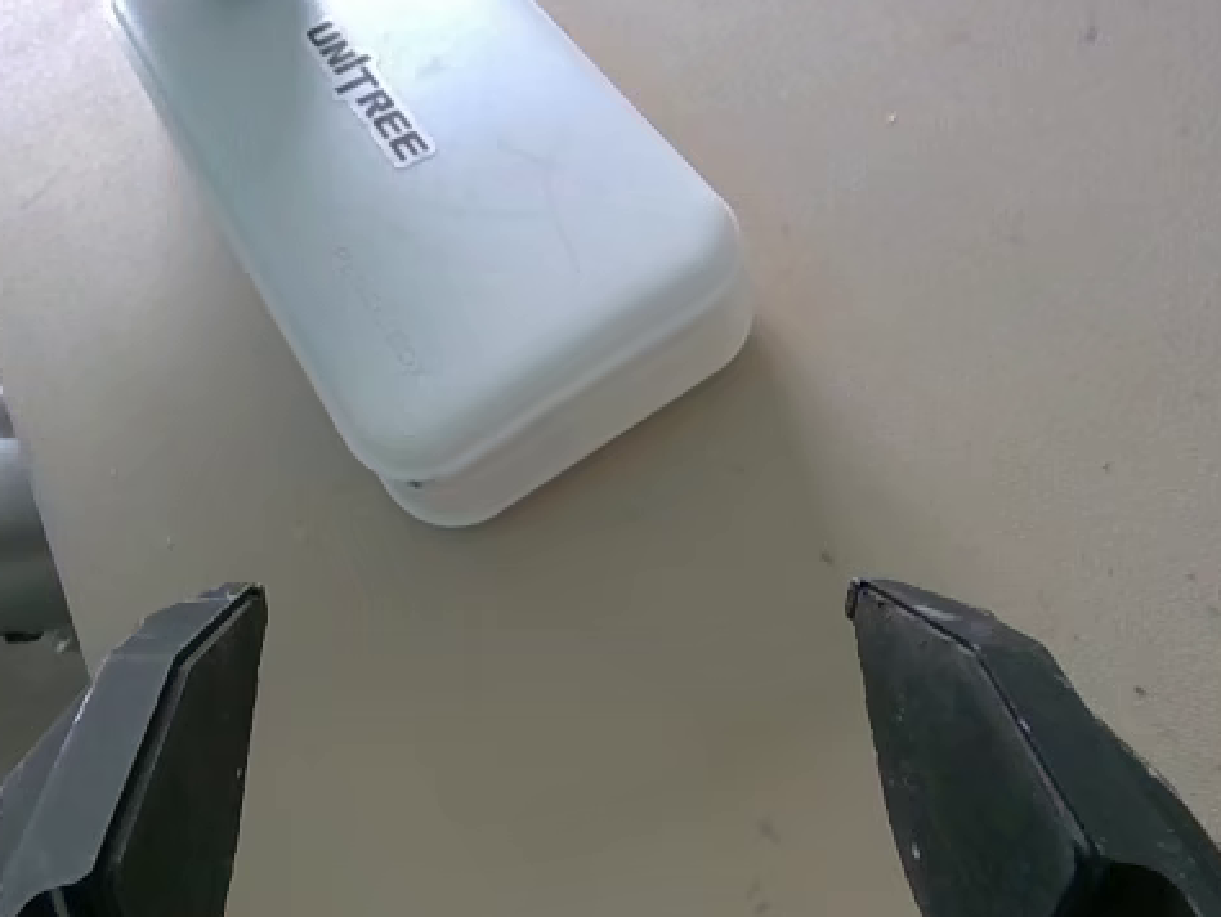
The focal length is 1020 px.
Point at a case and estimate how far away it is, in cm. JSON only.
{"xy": [493, 271], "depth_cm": 18.6}
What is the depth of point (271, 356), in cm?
23.1
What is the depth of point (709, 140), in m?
0.214
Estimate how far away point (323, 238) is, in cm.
20.2
